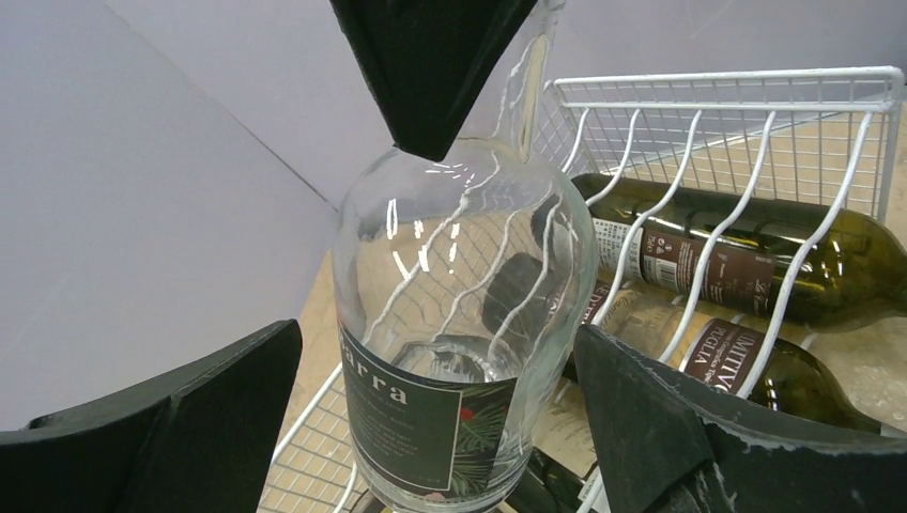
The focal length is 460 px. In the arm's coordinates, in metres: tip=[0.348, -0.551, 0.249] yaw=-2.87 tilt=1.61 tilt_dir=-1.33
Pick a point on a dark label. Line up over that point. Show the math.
Dark label: pixel (426, 422)
Going straight down, the gripper lands at: (436, 334)
Gap right in the picture ≈ -0.012 m
Gap up in the picture ≈ -0.022 m
Picture right, in the arm's axes = (cos(yaw), sin(yaw)) = (cos(-2.87), sin(-2.87)) = (-0.963, -0.268)
Picture up, in the arm's axes = (-sin(yaw), cos(yaw)) = (0.268, -0.963)
Move = gap right × picture right + gap up × picture up = -0.012 × (-0.963, -0.268) + (-0.022) × (0.268, -0.963) = (0.006, 0.024) m
Goal = tip + move = (0.348, -0.551) + (0.006, 0.024) = (0.354, -0.527) m
Distance to move = √(0.006² + 0.024²) = 0.025 m
Lined up before moving (within 0.02 m)? 0.025 ≥ 0.02, so no
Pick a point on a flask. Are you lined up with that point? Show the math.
Flask: pixel (448, 378)
Going straight down, the gripper lands at: (436, 334)
Gap right in the picture ≈ 0.005 m
Gap up in the picture ≈ -0.017 m
Picture right, in the arm's axes = (cos(yaw), sin(yaw)) = (cos(-2.87), sin(-2.87)) = (-0.963, -0.268)
Picture up, in the arm's axes = (-sin(yaw), cos(yaw)) = (0.268, -0.963)
Move = gap right × picture right + gap up × picture up = 0.005 × (-0.963, -0.268) + (-0.017) × (0.268, -0.963) = (-0.009, 0.015) m
Goal = tip + move = (0.348, -0.551) + (-0.009, 0.015) = (0.339, -0.536) m
Distance to move = √((-0.009)² + 0.015²) = 0.017 m
Lined up (within 0.02 m)? 0.017 < 0.02, so yes
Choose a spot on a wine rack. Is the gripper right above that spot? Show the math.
Wine rack: pixel (808, 136)
Going straight down, the gripper lands at: (436, 334)
Gap right in the picture ≈ 0.166 m
Gap up in the picture ≈ 0.146 m
Picture right, in the arm's axes = (cos(yaw), sin(yaw)) = (cos(-2.87), sin(-2.87)) = (-0.963, -0.268)
Picture up, in the arm's axes = (-sin(yaw), cos(yaw)) = (0.268, -0.963)
Move = gap right × picture right + gap up × picture up = 0.166 × (-0.963, -0.268) + 0.146 × (0.268, -0.963) = (-0.121, -0.185) m
Goal = tip + move = (0.348, -0.551) + (-0.121, -0.185) = (0.227, -0.736) m
Distance to move = √((-0.121)² + (-0.185)²) = 0.221 m
Lined up (within 0.02 m)? 0.221 ≥ 0.02, so no
